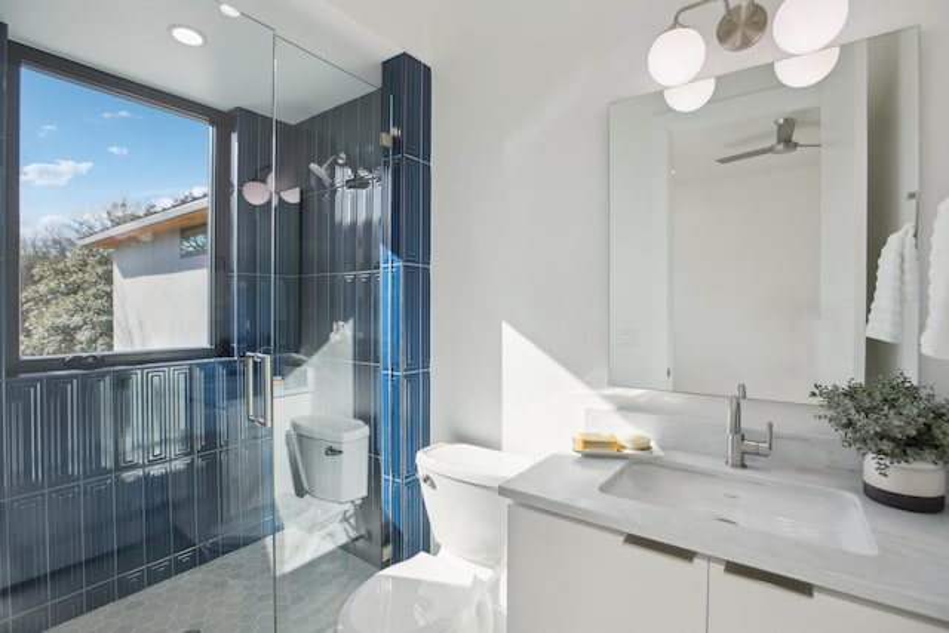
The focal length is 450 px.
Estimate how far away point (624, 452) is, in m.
1.341
